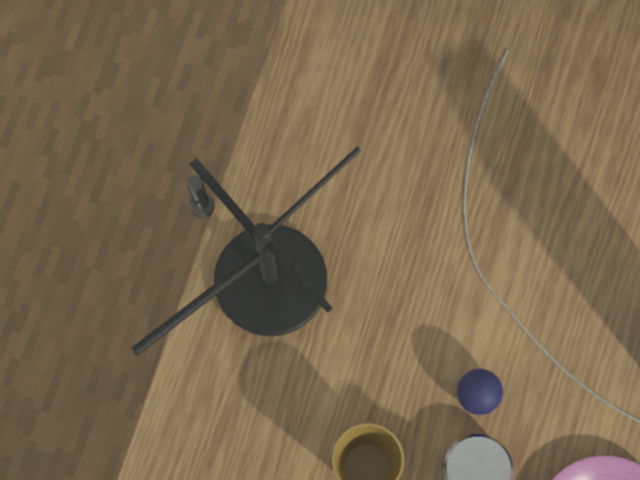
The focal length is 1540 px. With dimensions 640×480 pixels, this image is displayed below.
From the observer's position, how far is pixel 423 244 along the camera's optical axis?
1.951 metres

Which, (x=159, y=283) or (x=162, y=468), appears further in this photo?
(x=159, y=283)

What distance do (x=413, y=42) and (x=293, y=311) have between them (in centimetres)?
39.4

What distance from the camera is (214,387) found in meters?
1.909

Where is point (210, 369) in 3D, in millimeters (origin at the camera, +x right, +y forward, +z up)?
(-136, 1915, -161)

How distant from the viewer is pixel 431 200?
6.445 feet

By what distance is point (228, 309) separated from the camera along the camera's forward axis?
1.918 meters

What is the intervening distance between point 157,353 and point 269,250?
3.542 ft

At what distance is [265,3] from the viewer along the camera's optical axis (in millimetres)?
2909

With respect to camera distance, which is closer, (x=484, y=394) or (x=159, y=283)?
(x=484, y=394)

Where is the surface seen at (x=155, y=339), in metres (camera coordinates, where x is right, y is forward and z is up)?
(-0.183, 1.712, -0.111)

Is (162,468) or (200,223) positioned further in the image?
(200,223)

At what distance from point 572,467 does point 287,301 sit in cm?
40.4

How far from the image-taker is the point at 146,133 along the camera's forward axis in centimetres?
284.9

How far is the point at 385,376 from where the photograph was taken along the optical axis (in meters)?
1.911

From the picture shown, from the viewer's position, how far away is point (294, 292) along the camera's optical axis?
1923 mm

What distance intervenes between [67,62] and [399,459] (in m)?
1.346
